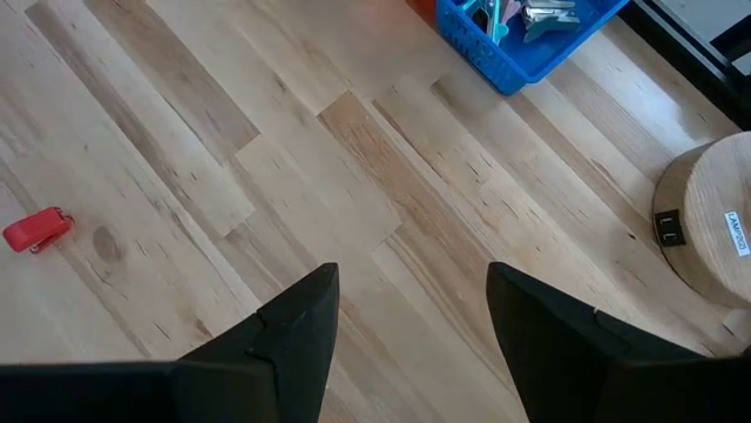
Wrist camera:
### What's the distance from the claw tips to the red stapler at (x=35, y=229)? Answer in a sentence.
From the fingertips, the distance to the red stapler at (x=35, y=229) comes to 12.7 inches.

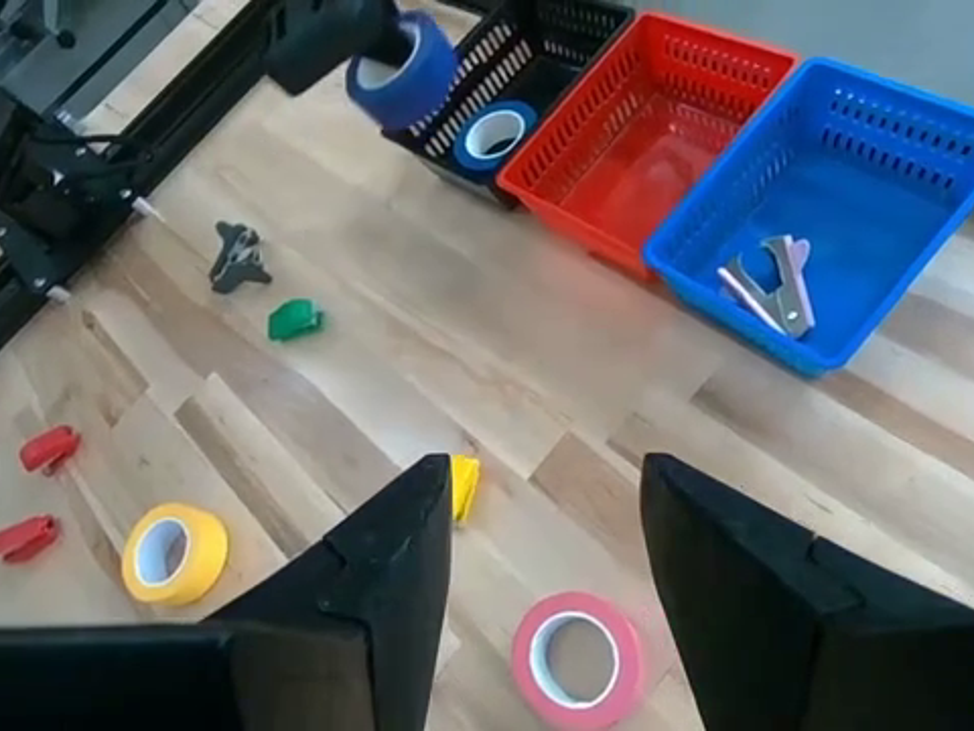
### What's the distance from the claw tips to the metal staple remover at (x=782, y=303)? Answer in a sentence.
From the fingertips, the distance to the metal staple remover at (x=782, y=303) comes to 11.4 inches.

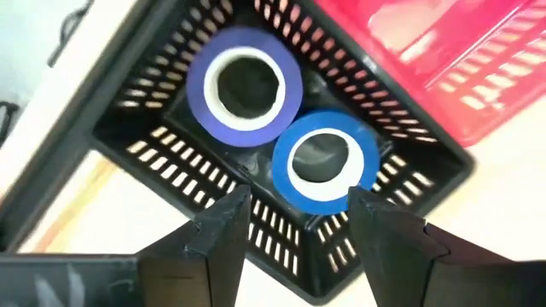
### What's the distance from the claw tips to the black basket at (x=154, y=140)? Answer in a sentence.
From the fingertips, the distance to the black basket at (x=154, y=140) comes to 3.8 inches.

